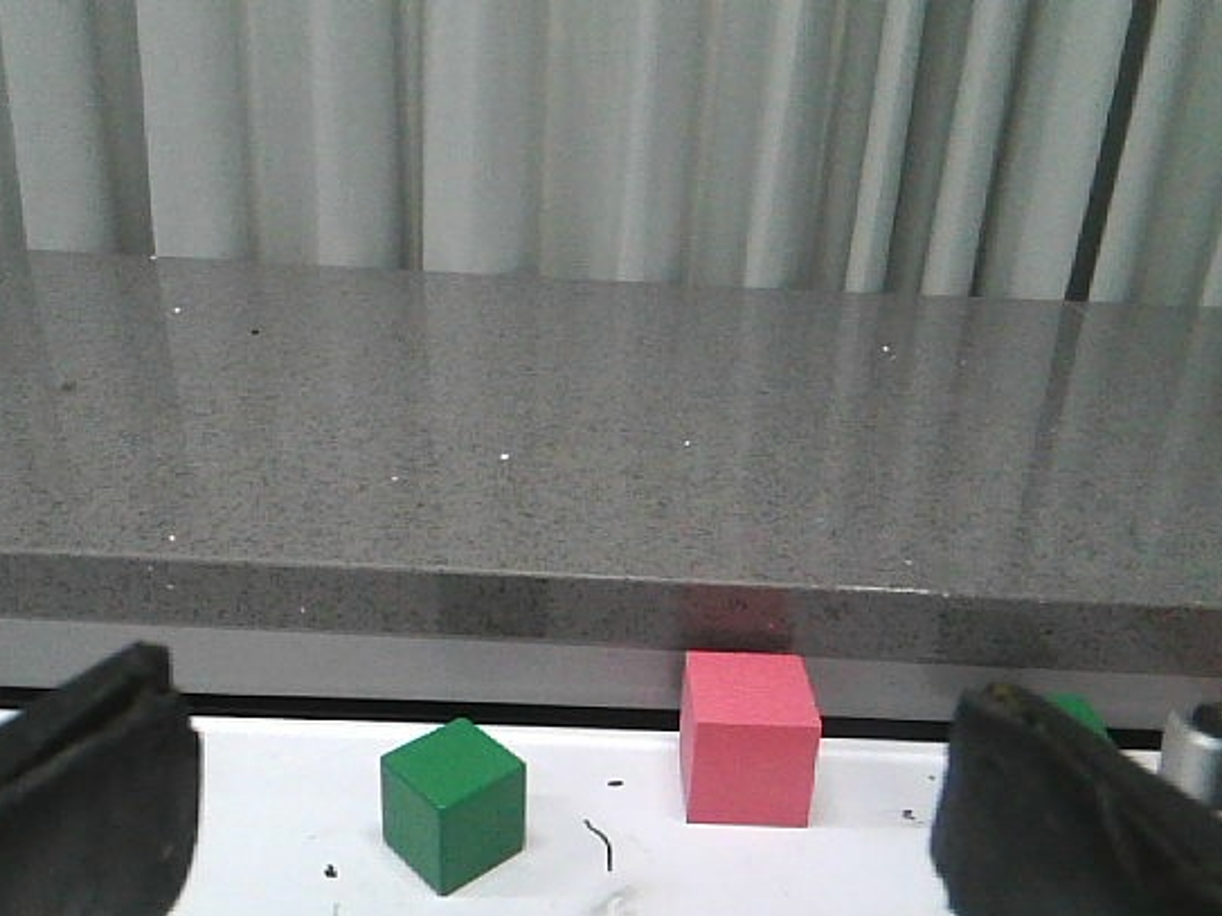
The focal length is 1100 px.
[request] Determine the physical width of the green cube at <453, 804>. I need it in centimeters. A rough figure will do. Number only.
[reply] 8
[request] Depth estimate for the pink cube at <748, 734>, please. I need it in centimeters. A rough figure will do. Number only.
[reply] 51
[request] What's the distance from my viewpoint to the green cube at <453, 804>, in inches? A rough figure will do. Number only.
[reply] 19
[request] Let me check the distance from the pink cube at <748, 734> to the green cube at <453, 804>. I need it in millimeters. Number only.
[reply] 139
